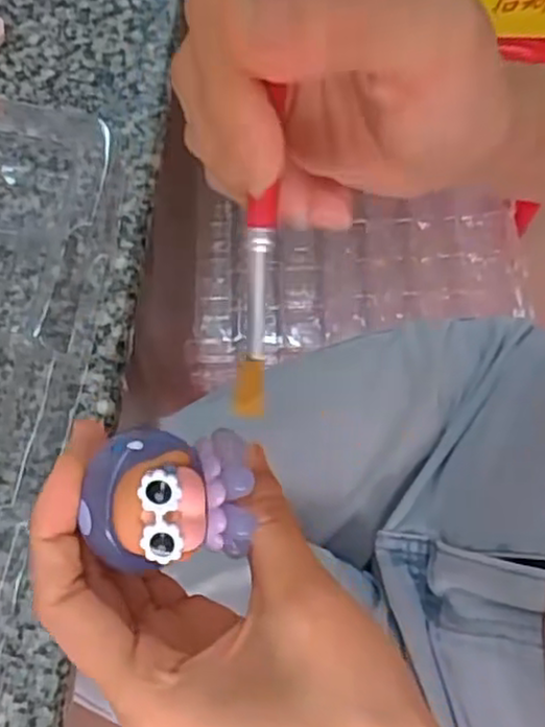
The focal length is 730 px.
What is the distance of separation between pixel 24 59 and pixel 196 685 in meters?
0.314

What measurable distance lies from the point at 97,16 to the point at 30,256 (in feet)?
0.471

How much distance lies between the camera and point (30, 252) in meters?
0.323

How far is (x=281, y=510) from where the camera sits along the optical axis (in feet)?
0.721

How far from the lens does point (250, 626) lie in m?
0.206

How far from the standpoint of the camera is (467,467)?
405mm

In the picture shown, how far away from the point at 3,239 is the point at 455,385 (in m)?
0.264

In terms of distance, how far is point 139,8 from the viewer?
386 millimetres

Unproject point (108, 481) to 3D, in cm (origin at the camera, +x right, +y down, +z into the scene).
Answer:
(-4.8, 3.4, 20.2)

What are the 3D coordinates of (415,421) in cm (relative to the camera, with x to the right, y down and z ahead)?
(7.8, 3.5, 43.5)

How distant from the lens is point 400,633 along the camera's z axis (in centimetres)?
38.5

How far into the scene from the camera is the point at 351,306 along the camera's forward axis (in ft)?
2.627

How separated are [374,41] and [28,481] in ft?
0.664

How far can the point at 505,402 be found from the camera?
16.69 inches

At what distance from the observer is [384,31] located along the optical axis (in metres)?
0.174

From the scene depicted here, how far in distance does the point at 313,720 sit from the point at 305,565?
41 mm

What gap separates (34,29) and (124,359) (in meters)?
0.187

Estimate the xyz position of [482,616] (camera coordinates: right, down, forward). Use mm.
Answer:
(94, 118, 350)
